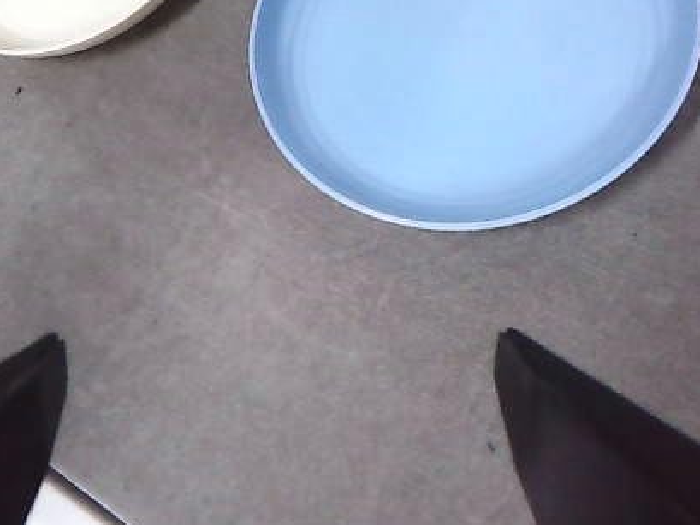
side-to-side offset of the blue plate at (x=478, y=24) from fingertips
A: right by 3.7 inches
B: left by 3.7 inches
A
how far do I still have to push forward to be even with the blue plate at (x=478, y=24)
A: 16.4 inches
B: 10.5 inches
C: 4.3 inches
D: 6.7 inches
B
